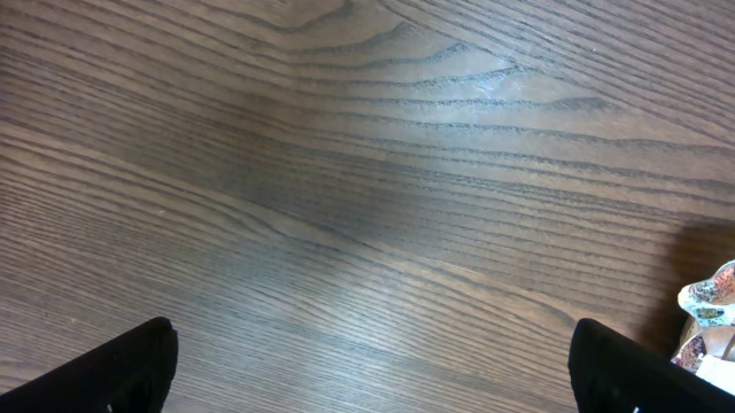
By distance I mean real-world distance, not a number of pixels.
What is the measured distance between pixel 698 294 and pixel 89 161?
0.356 metres

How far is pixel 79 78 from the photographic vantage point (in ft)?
0.659

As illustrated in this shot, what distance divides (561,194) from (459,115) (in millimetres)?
77

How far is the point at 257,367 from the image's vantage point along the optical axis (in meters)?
0.255

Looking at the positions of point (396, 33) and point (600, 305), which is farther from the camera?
point (600, 305)

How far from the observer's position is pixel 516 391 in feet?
0.850

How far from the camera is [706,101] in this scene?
20.3 centimetres

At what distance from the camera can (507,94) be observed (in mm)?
202

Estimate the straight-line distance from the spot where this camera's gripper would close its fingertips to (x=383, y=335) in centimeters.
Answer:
16.0

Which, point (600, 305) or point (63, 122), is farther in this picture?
point (600, 305)

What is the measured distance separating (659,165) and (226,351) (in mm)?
293

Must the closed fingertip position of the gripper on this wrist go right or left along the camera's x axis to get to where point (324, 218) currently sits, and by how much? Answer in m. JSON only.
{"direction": "left", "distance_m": 0.025}

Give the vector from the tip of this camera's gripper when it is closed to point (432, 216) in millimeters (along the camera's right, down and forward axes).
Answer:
(39, -28, 127)

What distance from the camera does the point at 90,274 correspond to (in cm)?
23.5

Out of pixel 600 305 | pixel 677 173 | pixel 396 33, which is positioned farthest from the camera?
pixel 600 305

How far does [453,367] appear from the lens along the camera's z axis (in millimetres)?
254

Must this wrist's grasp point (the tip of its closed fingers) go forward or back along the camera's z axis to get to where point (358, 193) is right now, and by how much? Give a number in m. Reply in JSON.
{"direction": "forward", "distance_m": 0.123}

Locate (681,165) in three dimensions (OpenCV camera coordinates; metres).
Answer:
(0.180, -0.024, 0.213)

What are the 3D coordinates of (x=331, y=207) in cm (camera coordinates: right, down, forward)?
(-2.2, 0.0, 22.1)

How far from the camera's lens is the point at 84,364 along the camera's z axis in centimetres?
6.8

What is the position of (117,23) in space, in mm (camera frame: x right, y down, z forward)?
(-131, -96, 193)

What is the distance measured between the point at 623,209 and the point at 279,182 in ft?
0.669

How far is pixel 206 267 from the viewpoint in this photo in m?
0.233

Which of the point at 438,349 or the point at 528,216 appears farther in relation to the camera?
the point at 438,349

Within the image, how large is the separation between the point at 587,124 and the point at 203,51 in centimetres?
21.3

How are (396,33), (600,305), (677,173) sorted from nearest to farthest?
(396,33)
(677,173)
(600,305)

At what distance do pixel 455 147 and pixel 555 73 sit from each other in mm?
65
